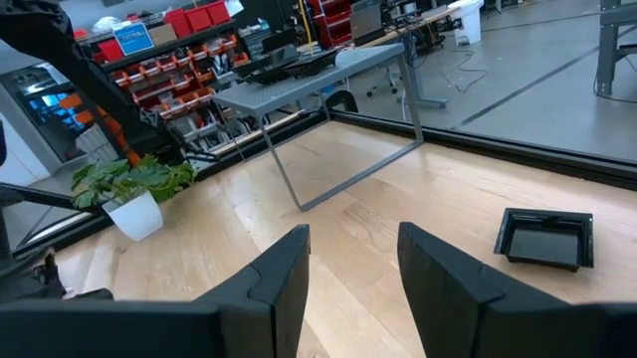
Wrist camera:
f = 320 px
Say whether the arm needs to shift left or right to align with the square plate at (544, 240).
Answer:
Right.
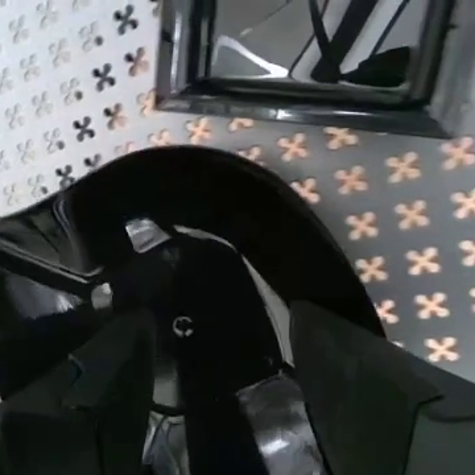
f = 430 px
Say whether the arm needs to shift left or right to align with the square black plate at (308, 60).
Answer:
Right.
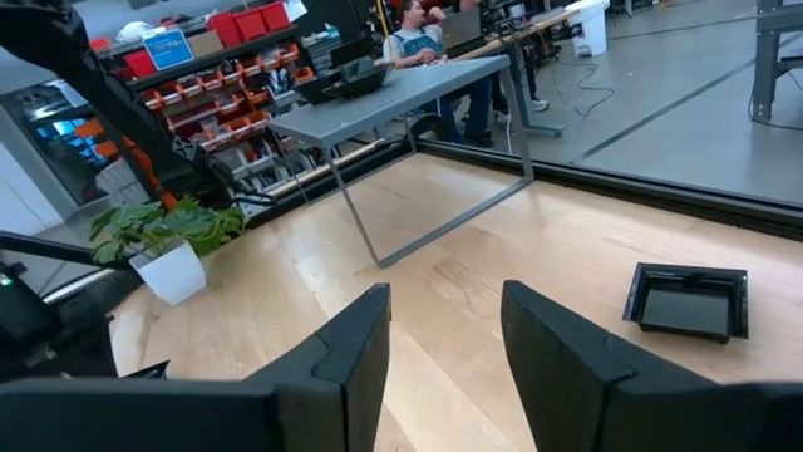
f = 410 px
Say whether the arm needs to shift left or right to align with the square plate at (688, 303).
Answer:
Right.
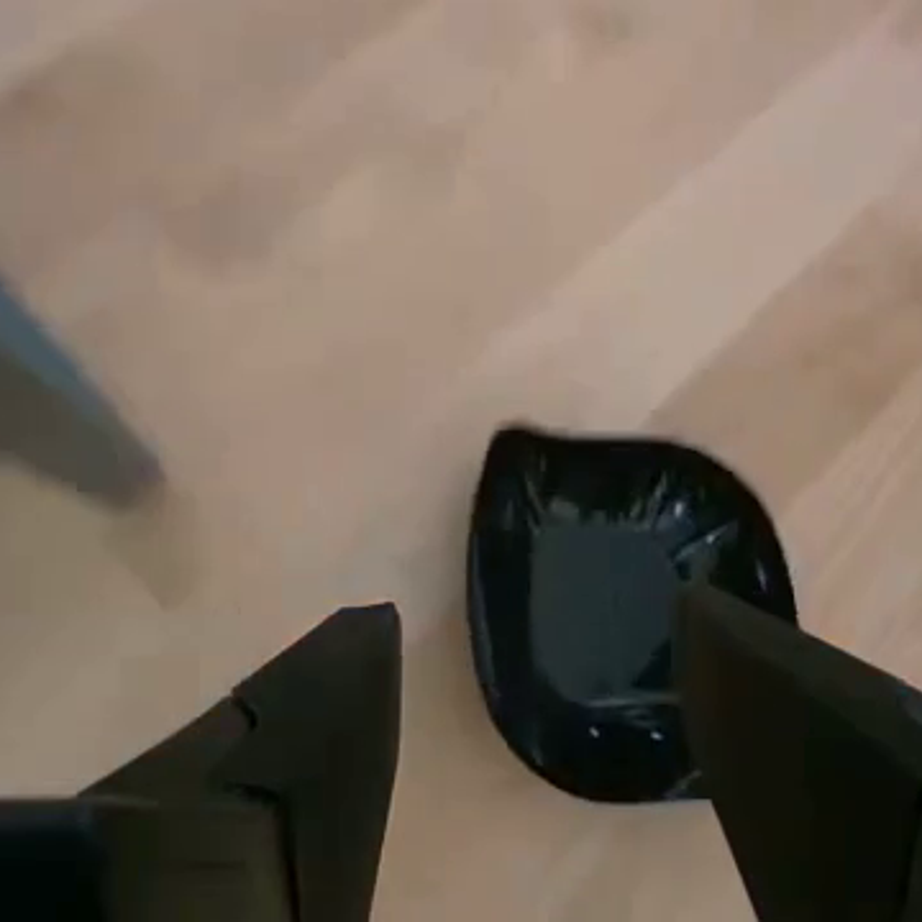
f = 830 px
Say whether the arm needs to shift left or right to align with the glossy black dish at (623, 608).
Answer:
Right.
